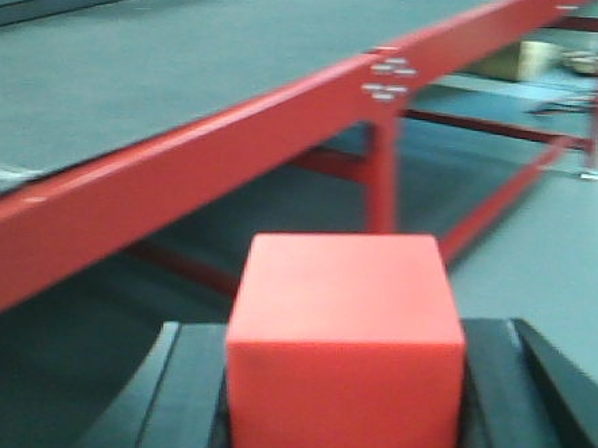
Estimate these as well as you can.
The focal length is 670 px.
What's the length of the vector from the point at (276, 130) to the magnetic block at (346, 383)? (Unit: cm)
The distance is about 86.2 centimeters.

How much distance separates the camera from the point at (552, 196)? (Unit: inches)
I'd say 110.2 inches.

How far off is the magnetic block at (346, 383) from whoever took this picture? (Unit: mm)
I'd say 98 millimeters.

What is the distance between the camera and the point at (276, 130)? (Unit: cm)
That's 94.5 centimeters.

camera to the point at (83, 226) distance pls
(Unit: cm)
76.0 centimeters or so.

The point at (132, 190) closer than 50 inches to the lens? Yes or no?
Yes

